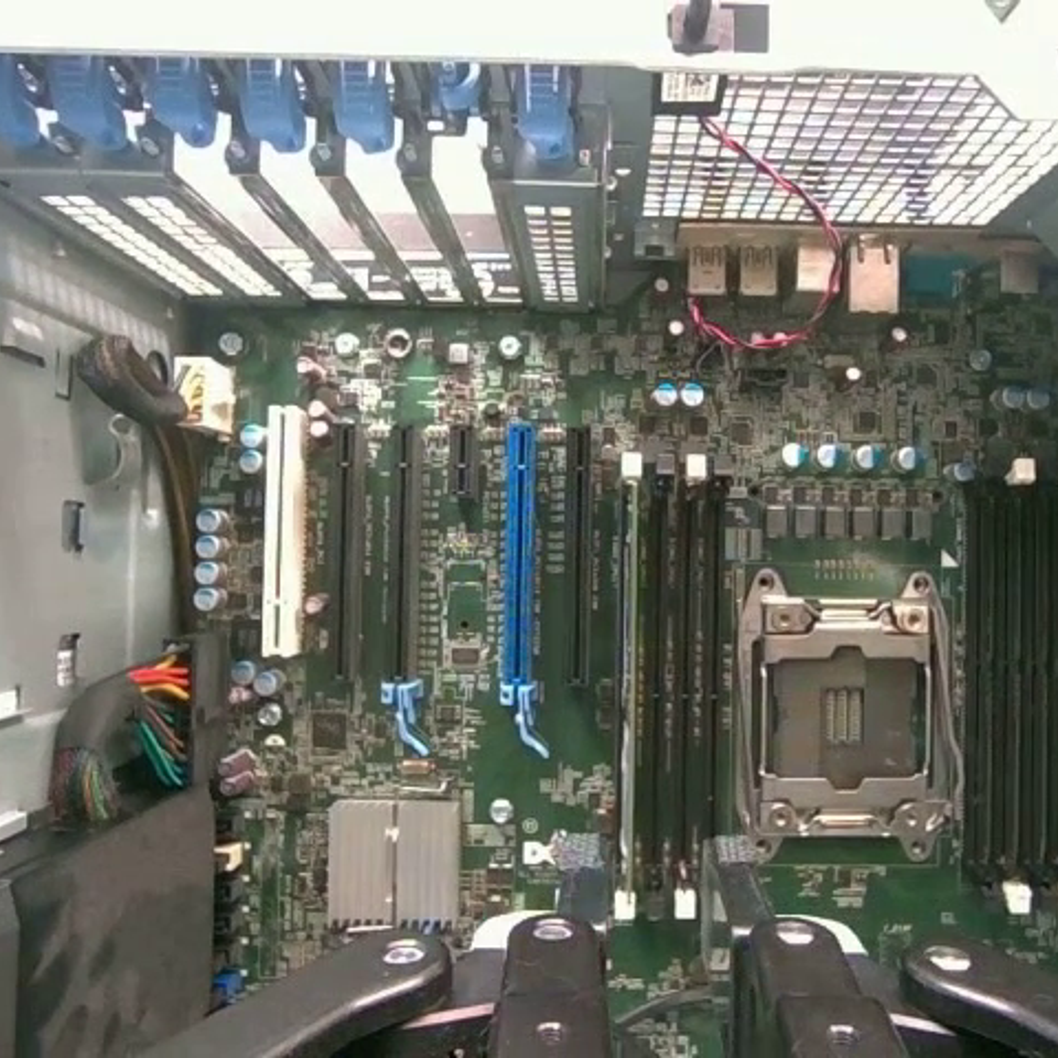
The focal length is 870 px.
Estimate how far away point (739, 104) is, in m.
0.206
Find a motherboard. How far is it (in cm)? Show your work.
Pixel: (642, 589)
Edge pixels: (636, 287), (665, 990)
Size in the image = √((665 - 636)² + (990 - 287)²) = 704 px
Actual size ≈ 25.2 cm
Distance from the camera = focal length · actual size / size in the image = 870 · 25.2 / 704 = 31.1 cm
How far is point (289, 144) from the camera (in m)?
0.198
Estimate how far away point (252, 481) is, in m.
0.308
